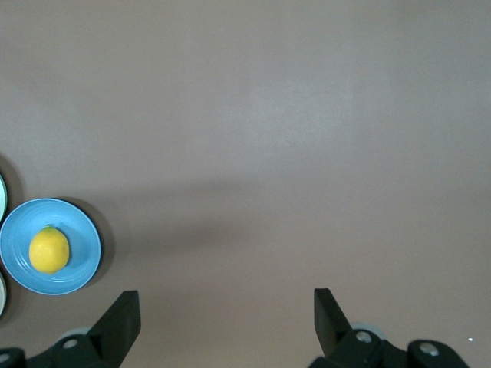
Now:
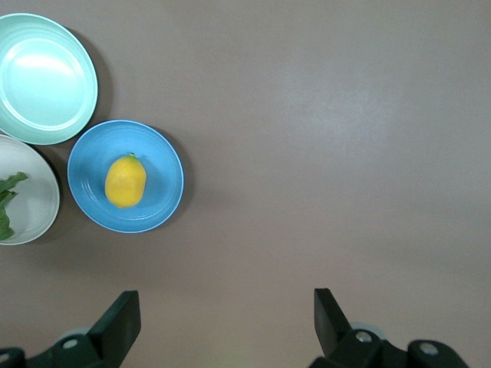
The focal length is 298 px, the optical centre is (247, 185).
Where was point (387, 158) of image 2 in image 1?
[265, 153]
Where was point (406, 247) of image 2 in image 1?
[319, 225]
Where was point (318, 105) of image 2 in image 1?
[188, 131]
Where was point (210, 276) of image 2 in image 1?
[156, 308]
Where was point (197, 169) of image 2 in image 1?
[109, 219]
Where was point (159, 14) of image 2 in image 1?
[34, 107]
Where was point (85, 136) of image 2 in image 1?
[7, 223]
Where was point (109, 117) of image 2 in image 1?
[24, 201]
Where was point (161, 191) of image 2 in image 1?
[85, 248]
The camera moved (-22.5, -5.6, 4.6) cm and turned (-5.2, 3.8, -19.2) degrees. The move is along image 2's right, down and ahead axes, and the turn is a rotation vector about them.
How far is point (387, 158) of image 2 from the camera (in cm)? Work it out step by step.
Same point in image 1: (265, 153)
Lens distortion: small
Without the rotation = (265, 153) rotated by (5.2, -3.8, 19.2) degrees = (260, 130)
Shift in x = 260 - 387 = -127 px
Pixels from centre = 260 - 247 = 13 px
Depth = (focal length * move right - pixels from centre * move ahead) / shift = (298 * (-22.5) - 13 * 4.6) / (-127) = (-6705 - 59.8) / (-127) = -6764.8 / (-127) = 53.3 cm
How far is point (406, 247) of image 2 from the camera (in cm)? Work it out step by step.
Same point in image 1: (319, 225)
Lens distortion: small
Without the rotation = (319, 225) rotated by (5.2, -3.8, 19.2) degrees = (286, 216)
Shift in x = 286 - 406 = -120 px
Pixels from centre = 286 - 247 = 39 px
Depth = (focal length * move right - pixels from centre * move ahead) / shift = (298 * (-22.5) - 39 * 4.6) / (-120) = (-6705 - 179.4) / (-120) = -6884.4 / (-120) = 57.4 cm
